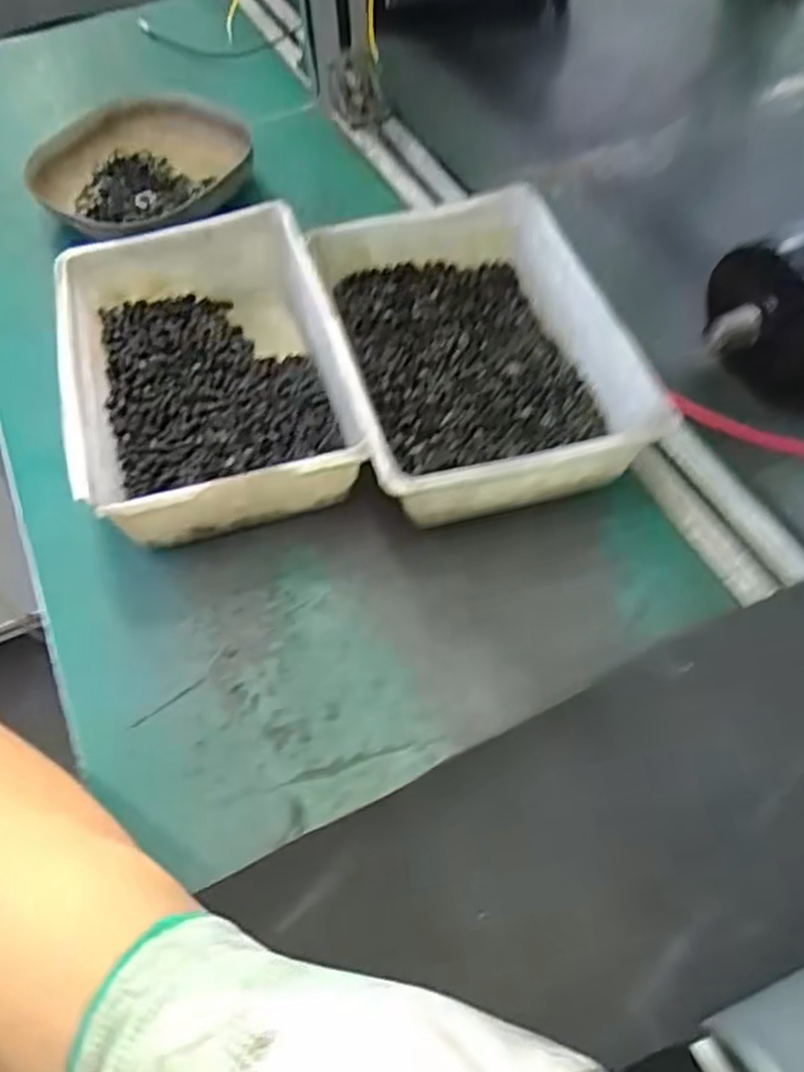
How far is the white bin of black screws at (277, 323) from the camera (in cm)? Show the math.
Opposite edges: (164, 229), (238, 529)
Real span ≈ 16.9 cm
Apparent span = √((238 − 164)² + (529 − 229)²) = 309 px
Focal length ≈ 750 px
Depth = focal length × real span ÷ apparent span = 750 × 16.9 ÷ 309 = 41.0 cm
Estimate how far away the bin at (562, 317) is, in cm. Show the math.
Opposite edges: (455, 202), (536, 504)
Real span ≈ 17.0 cm
Apparent span = √((536 − 455)² + (504 − 202)²) = 313 px
Depth = focal length × real span ÷ apparent span = 750 × 17.0 ÷ 313 = 40.7 cm
